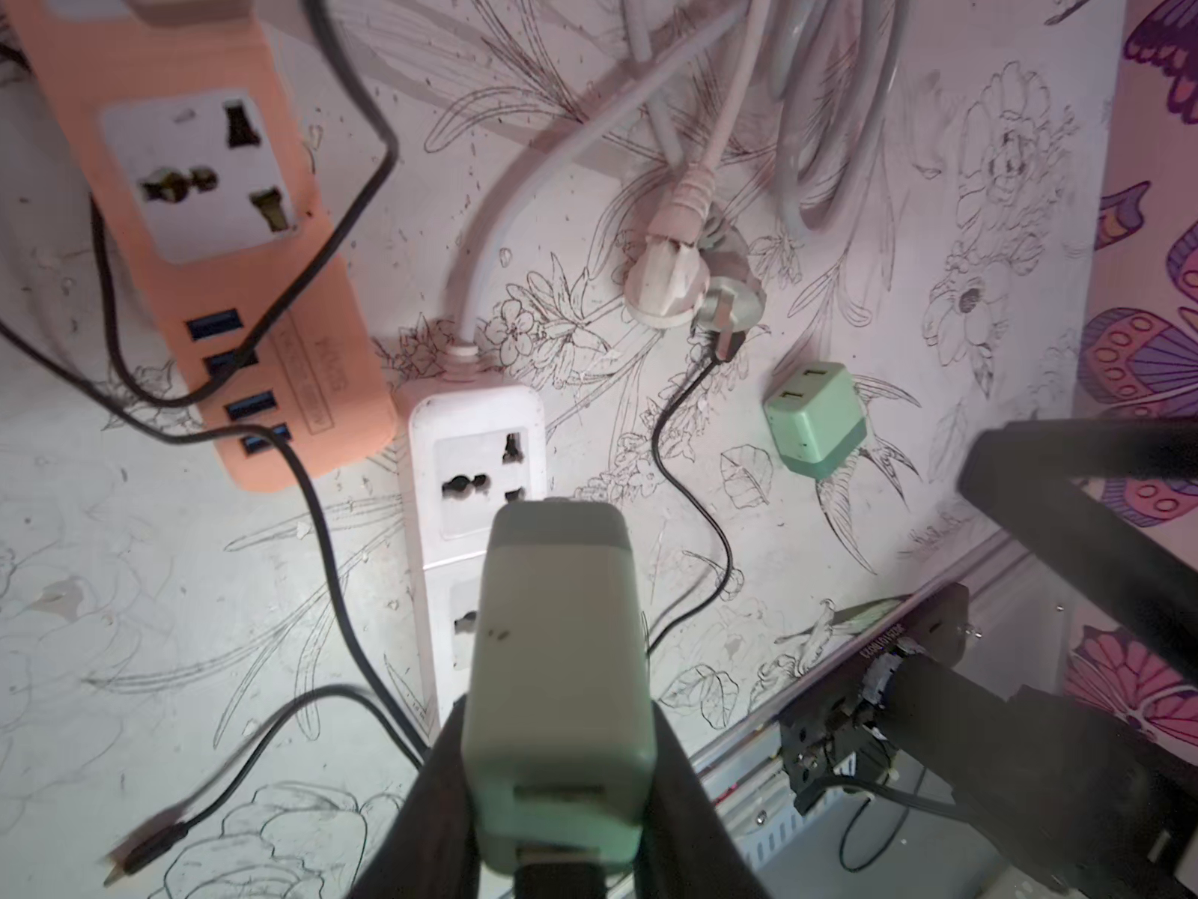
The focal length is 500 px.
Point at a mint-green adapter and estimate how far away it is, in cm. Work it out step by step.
Pixel: (816, 413)
Edge pixels: (800, 371), (833, 470)
Span in pixels = sqrt((833 - 800)**2 + (470 - 371)**2) = 104 px
True span ~ 5.3 cm
Depth = focal length * true span / span in pixels = 500 * 5.3 / 104 = 25.5 cm
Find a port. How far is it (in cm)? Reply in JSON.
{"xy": [222, 323], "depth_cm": 13.5}
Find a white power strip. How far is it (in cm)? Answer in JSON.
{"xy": [472, 466], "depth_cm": 17.5}
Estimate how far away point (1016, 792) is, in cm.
27.5
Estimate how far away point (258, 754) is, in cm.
19.2
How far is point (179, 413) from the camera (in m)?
0.160
